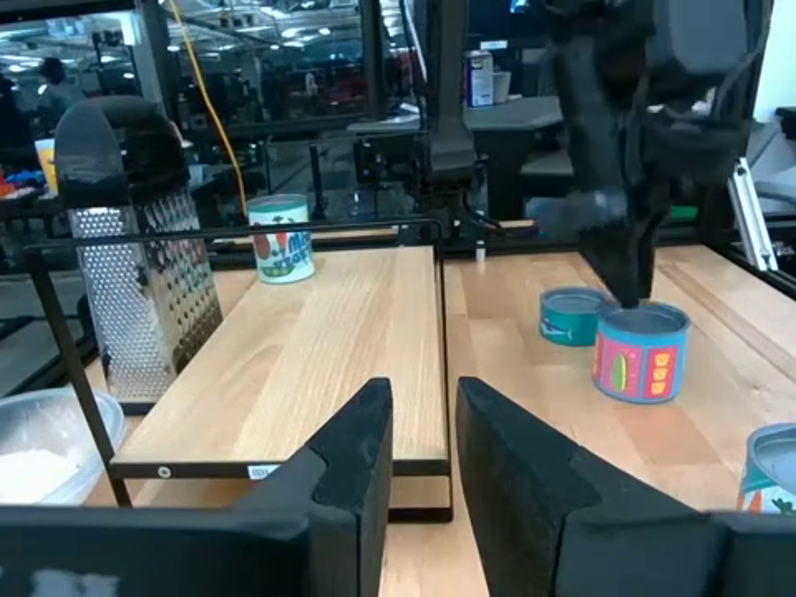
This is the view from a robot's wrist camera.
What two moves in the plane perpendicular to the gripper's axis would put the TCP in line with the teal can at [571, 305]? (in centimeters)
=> 17.4 centimeters to the right, 11.6 centimeters down
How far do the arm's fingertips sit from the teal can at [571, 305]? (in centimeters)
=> ~42.6 centimeters
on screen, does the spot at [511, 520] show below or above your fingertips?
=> below
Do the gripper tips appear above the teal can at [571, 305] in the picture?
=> no
